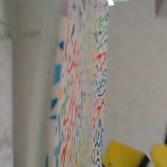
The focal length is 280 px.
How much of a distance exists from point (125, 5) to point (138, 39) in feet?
0.302

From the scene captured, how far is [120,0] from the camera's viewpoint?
53.5cm

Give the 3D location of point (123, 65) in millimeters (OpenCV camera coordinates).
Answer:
(98, -44, 736)

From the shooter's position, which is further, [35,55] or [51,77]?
[35,55]

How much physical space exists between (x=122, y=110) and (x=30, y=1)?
0.384 meters

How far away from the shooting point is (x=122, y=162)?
13.77 inches

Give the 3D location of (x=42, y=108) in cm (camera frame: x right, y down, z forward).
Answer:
(-0.9, 0.6, 6.3)

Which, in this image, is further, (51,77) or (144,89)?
(144,89)

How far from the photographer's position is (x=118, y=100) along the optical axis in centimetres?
73.7

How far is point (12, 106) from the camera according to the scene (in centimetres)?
71.4

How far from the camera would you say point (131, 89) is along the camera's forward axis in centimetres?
73.4

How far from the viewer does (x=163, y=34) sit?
28.49 inches

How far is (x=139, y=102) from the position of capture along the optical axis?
2.396 ft

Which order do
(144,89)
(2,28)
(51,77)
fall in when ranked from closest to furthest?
1. (51,77)
2. (2,28)
3. (144,89)

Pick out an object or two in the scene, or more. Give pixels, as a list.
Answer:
- plate [79,86]

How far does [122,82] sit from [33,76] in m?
0.239

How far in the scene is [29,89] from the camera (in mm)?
762

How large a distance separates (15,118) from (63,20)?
70.2 cm
